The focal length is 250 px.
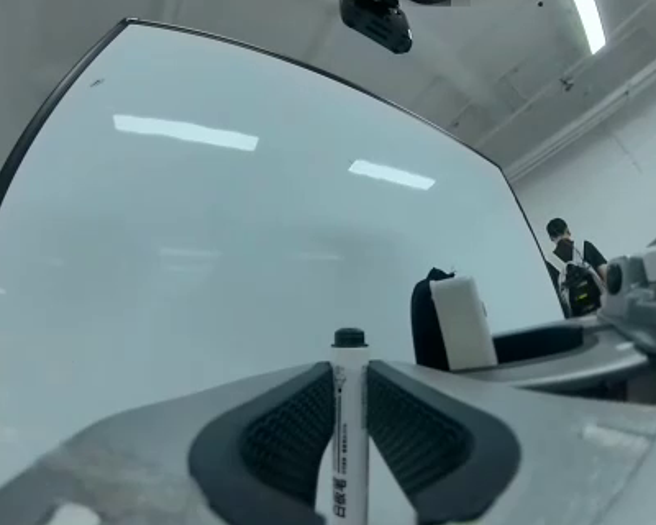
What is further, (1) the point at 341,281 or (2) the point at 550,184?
(2) the point at 550,184

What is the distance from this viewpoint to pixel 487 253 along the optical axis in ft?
1.605

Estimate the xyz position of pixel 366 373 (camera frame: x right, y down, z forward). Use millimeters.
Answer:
(17, 51, 108)

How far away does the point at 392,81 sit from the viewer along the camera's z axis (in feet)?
6.394

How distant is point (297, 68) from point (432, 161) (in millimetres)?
359

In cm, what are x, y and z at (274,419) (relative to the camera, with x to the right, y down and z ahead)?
(-1.6, 4.8, 6.9)

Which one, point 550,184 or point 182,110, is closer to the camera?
point 182,110

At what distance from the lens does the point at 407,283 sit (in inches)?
13.05

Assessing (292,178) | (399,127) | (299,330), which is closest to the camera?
(299,330)

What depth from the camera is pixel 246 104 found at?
0.300 metres

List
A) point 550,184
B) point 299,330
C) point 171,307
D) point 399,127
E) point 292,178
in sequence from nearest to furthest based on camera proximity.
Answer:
point 171,307 < point 299,330 < point 292,178 < point 399,127 < point 550,184

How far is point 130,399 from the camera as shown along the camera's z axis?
149mm

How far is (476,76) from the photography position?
184.3 cm

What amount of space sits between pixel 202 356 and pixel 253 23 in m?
2.328

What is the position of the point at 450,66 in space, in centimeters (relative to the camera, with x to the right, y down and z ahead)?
(118.5, -187.7, 178.7)

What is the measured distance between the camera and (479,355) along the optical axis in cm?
10.7

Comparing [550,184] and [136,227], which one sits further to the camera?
[550,184]

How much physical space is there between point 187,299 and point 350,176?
0.269 metres

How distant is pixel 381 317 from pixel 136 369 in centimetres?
24.6

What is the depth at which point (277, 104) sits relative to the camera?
1.084 ft

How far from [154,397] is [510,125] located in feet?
11.796

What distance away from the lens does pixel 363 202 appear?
344 millimetres

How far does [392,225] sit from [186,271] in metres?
0.278
